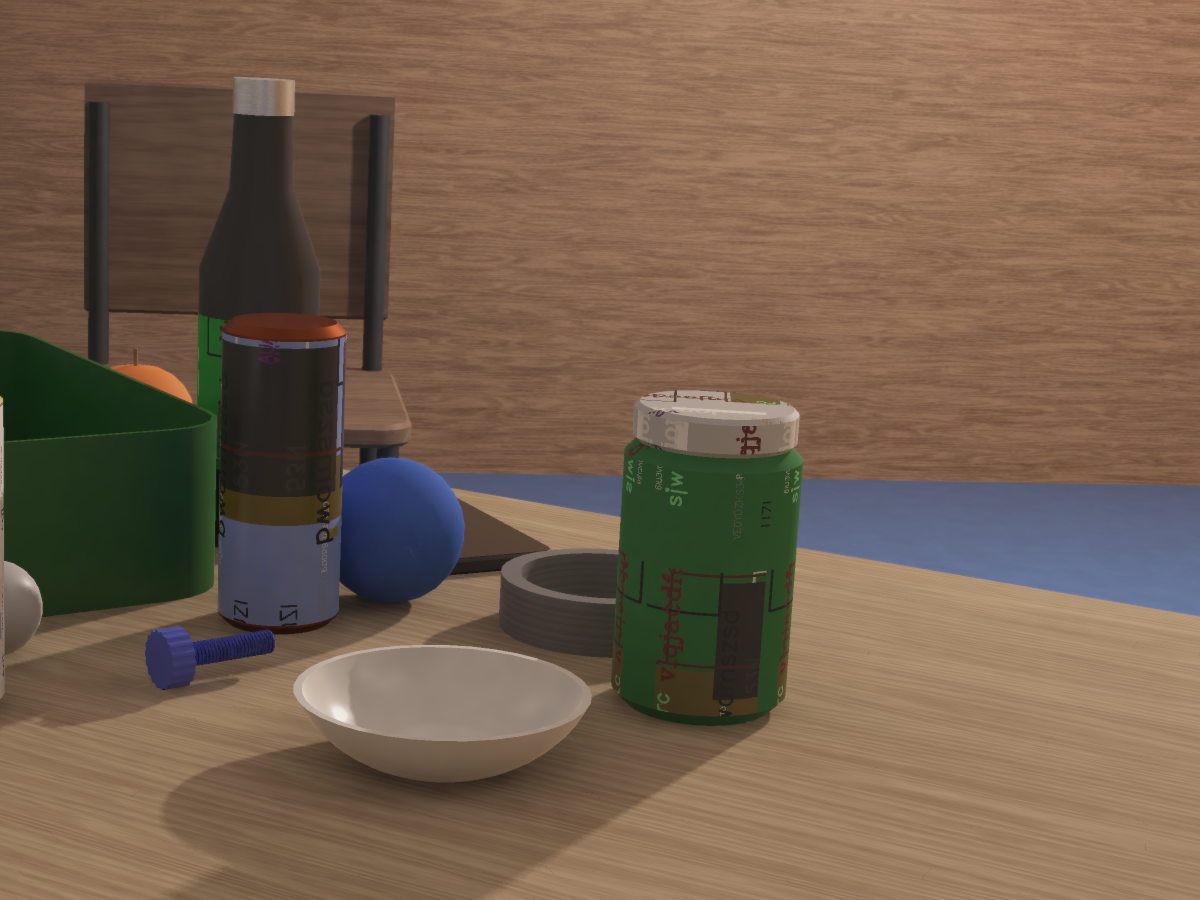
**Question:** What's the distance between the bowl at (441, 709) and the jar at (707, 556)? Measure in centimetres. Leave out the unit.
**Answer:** 11.7

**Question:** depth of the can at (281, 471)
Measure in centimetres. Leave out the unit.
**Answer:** 86.9

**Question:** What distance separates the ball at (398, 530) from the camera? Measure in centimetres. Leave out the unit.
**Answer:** 90.9

